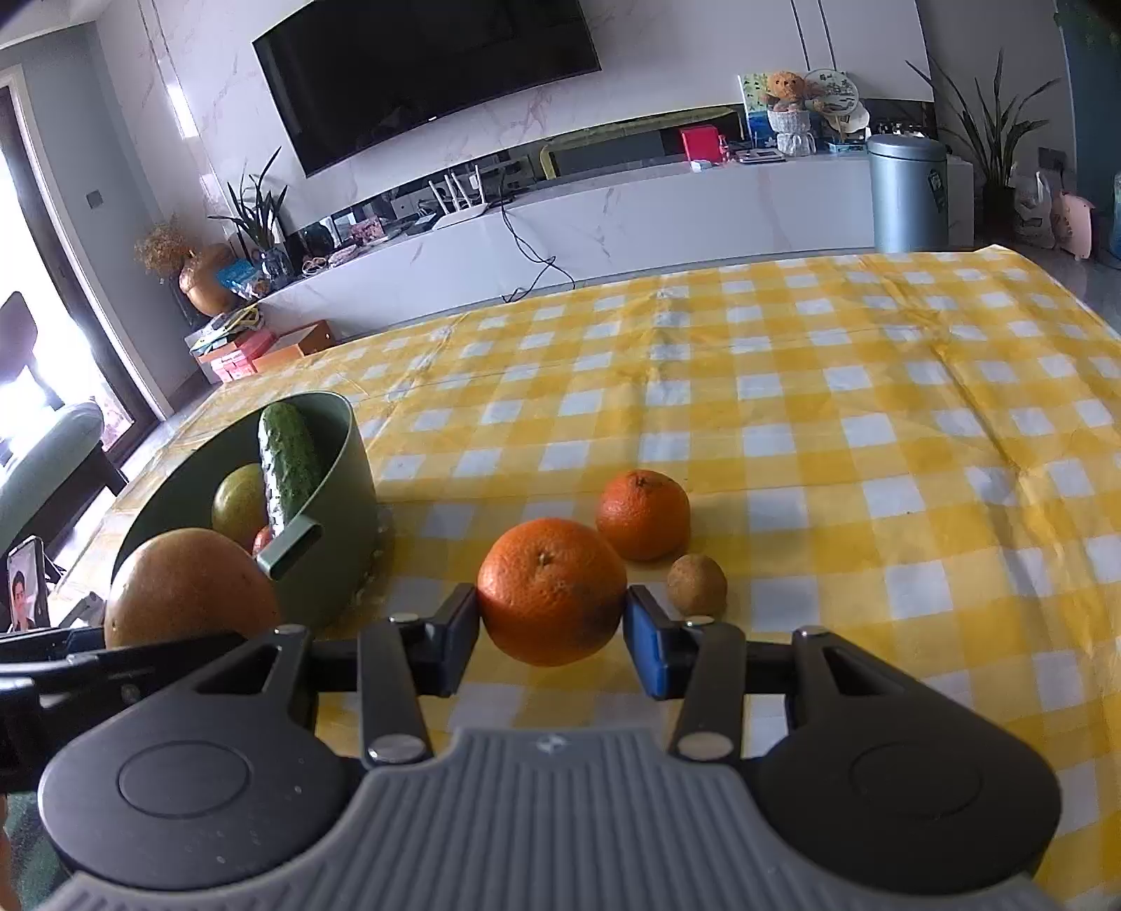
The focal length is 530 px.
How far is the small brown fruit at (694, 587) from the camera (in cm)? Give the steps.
Real span ≈ 2.7 cm
Endpoints: (663, 587), (728, 587)
Span in pixels = 728 − 663 = 65 px
Distance = focal length × real span ÷ span in pixels = 530 × 2.7 ÷ 65 = 22.0 cm
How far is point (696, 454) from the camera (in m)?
0.296
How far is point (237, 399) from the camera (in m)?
0.644
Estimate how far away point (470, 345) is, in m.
0.506
